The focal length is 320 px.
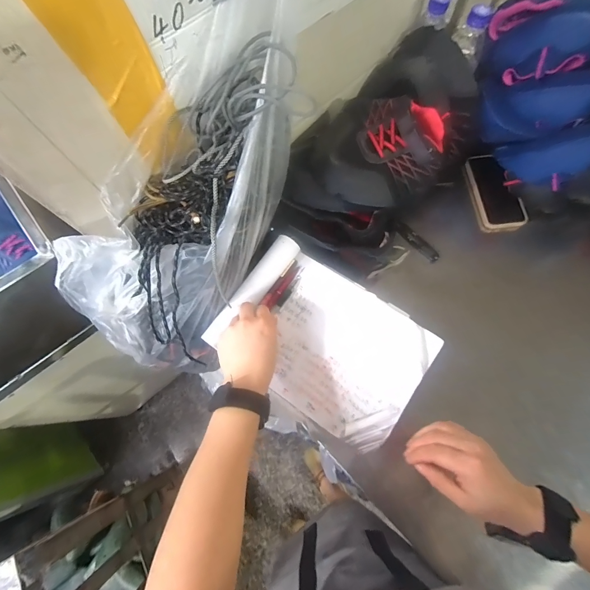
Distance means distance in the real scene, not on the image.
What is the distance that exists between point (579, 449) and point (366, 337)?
15.54 inches

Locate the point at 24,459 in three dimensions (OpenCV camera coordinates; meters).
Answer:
(-0.752, 0.457, 0.889)

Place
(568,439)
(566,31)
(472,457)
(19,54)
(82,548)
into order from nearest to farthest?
(19,54)
(472,457)
(566,31)
(568,439)
(82,548)

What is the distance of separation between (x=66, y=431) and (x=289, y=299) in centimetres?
105.5

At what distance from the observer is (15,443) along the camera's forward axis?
2.884 ft

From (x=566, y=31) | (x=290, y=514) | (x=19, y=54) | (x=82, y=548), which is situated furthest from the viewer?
(x=290, y=514)

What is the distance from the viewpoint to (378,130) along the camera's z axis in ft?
1.52

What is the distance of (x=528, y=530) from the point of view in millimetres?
319

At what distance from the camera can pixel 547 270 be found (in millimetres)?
622

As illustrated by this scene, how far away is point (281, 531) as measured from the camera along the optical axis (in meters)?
1.12

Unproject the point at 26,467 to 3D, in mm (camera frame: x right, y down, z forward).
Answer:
(-745, 477, 885)

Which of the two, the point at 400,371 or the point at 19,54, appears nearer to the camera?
the point at 19,54

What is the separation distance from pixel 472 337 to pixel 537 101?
383mm

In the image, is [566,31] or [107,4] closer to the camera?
[107,4]

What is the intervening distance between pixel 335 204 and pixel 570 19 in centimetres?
38.7

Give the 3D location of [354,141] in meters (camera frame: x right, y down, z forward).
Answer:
(0.087, -0.226, 0.470)

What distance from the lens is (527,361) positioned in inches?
22.40

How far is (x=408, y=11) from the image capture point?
0.50 metres

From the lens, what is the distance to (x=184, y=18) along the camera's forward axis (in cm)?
28.1

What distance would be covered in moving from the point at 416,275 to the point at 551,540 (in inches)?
15.38

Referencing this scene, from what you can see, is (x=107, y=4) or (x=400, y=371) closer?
(x=107, y=4)

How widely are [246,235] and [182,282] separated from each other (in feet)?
0.32

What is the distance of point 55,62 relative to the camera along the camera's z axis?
0.24 m
